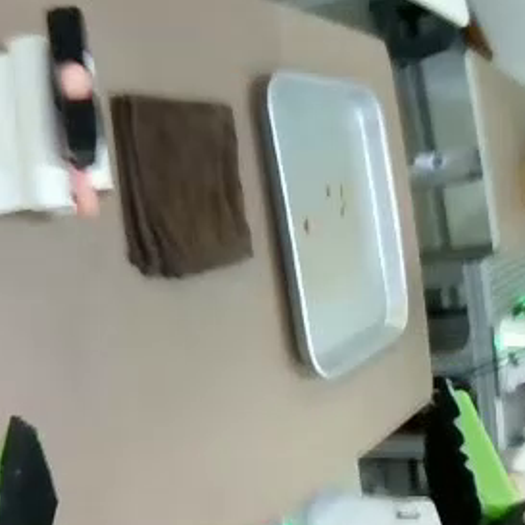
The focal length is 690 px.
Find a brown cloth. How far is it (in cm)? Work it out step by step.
Location: (175, 149)
Edges: (169, 101), (193, 274)
Span in pixels = √((193 − 169)² + (274 − 101)²) = 175 px
Real span ≈ 16.3 cm
Distance = focal length × real span / span in pixels = 690 × 16.3 / 175 = 64.3 cm
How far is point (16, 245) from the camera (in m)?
0.496
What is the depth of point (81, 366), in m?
0.534
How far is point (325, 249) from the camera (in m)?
0.858
